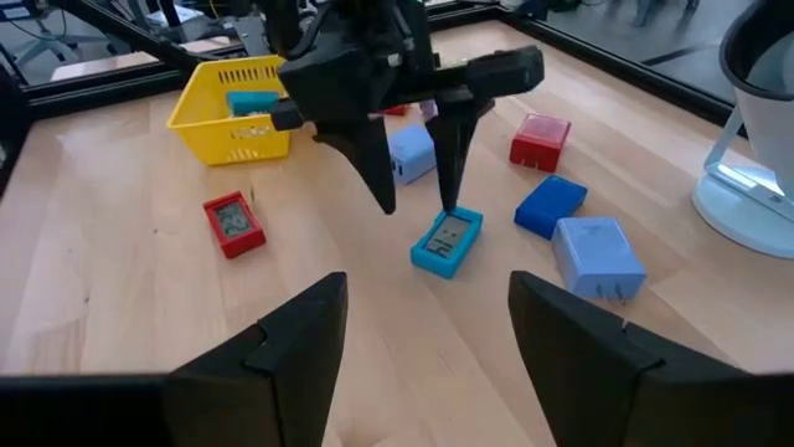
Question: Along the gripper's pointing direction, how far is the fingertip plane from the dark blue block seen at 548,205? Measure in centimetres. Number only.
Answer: 21.9

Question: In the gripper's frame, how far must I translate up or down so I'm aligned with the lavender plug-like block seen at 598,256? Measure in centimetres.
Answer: 6.4 down

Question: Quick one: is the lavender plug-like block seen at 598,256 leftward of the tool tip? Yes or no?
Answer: no

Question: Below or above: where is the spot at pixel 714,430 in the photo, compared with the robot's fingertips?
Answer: below

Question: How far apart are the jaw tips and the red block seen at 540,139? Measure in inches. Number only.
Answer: 12.4

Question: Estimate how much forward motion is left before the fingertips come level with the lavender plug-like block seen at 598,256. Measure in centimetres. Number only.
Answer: 15.5

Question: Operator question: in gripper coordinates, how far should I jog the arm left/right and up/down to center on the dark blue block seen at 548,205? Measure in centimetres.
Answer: 11.5 to the right, then 4.9 down

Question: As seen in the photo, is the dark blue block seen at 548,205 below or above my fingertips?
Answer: above

